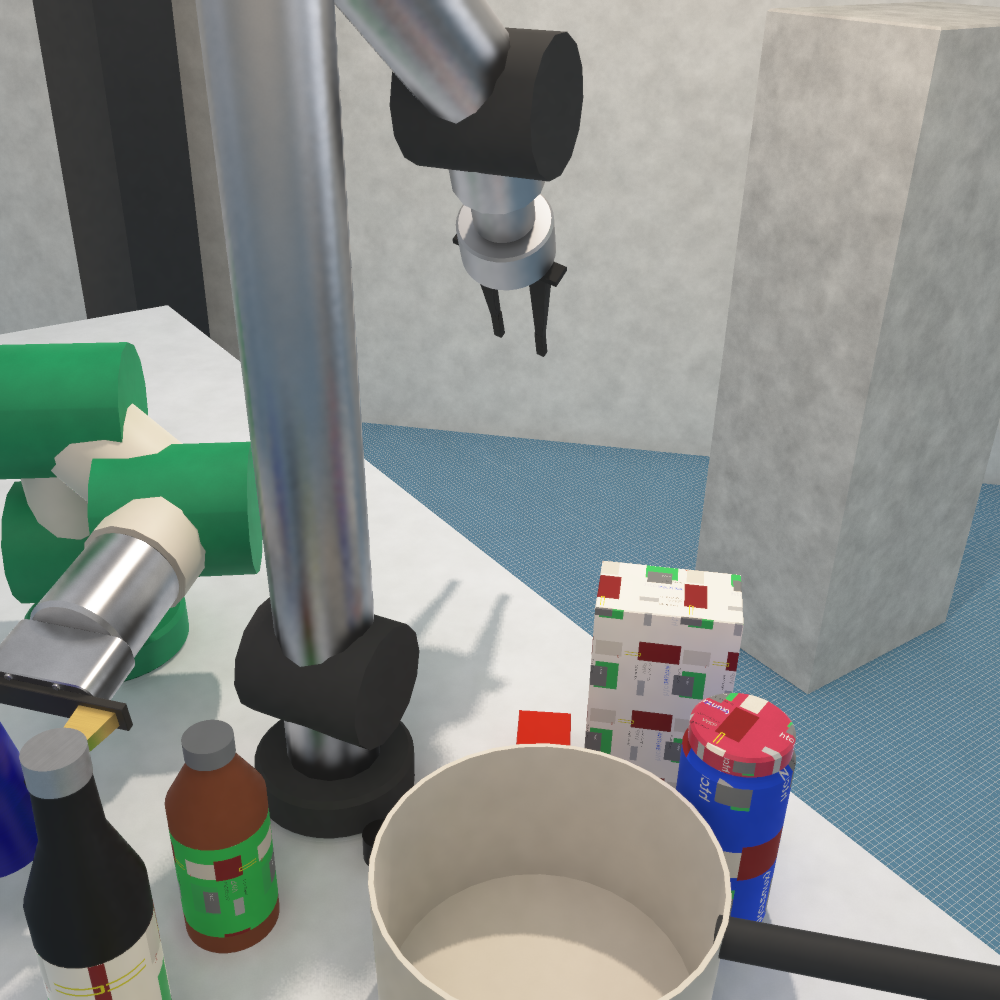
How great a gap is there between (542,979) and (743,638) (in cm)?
157.5

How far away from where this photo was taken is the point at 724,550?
7.039ft

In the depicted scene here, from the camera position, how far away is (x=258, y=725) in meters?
0.87

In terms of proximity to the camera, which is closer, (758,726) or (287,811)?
(758,726)

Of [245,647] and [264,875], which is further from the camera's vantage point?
[245,647]

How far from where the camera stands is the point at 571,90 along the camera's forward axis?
0.69 metres

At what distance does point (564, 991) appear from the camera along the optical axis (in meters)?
0.66

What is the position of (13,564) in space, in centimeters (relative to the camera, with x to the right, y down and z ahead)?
(-38.7, 5.1, 85.7)

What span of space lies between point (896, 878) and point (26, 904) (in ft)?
1.81

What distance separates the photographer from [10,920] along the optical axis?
698mm

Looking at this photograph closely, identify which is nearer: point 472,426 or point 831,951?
point 831,951

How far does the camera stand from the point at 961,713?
2025mm

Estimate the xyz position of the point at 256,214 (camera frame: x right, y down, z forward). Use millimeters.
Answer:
(-127, -149, 563)

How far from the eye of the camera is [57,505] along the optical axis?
0.84m

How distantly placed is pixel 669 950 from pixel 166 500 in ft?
1.51

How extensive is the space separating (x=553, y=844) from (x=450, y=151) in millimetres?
458

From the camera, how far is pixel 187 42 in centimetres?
268.3
